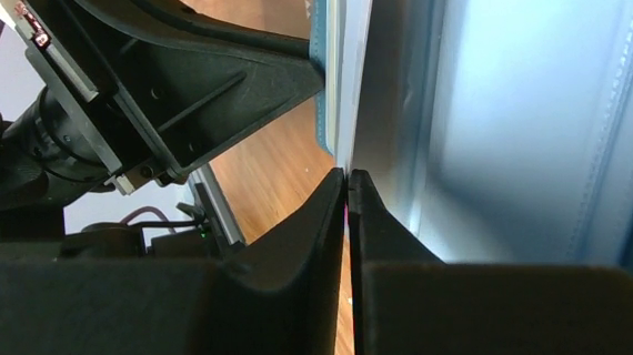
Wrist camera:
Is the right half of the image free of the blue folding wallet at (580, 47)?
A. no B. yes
A

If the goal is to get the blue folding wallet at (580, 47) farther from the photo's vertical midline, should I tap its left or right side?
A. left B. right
A

